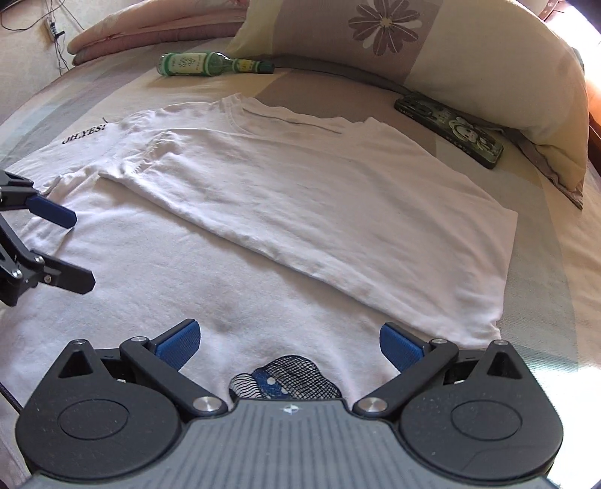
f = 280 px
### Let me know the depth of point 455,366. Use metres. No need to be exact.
About 0.08 metres.

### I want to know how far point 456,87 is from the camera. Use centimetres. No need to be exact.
About 29 centimetres.

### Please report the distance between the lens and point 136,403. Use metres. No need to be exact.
About 0.05 metres.

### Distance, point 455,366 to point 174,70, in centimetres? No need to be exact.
About 58 centimetres.

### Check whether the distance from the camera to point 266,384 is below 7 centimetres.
No.

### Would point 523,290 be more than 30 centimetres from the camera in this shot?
No.

